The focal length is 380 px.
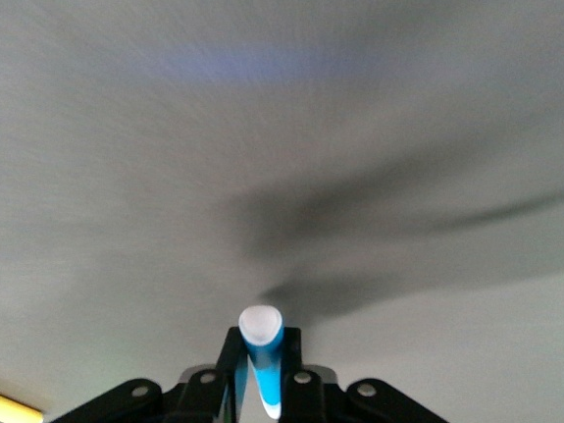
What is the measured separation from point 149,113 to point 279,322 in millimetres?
83

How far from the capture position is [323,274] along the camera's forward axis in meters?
0.144

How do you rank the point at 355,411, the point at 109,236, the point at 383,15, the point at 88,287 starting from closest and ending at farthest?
the point at 383,15, the point at 355,411, the point at 109,236, the point at 88,287

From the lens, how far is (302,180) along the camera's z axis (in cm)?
11.1

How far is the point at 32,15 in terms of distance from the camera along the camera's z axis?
0.081 metres

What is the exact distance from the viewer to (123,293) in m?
0.162

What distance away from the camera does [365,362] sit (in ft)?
0.657

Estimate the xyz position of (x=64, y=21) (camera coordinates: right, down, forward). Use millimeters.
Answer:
(-47, -41, 82)

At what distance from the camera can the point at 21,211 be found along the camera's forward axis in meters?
0.127

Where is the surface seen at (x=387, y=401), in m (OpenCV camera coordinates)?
(0.029, 0.053, 0.103)

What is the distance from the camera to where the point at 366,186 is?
112 millimetres

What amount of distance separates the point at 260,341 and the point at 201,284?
0.037 meters

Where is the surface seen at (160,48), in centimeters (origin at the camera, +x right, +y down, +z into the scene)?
(-2.7, -3.6, 8.5)

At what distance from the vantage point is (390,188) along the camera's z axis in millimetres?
112

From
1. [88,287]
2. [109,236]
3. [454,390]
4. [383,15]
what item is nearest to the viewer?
[383,15]

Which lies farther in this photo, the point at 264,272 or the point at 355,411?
the point at 264,272

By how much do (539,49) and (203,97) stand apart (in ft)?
0.247

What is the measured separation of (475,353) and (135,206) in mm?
173

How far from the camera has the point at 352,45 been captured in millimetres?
82

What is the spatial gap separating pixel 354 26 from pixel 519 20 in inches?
1.30

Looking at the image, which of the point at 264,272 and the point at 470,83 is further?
the point at 264,272

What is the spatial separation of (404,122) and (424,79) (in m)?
0.012

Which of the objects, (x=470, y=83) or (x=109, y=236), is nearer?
(x=470, y=83)
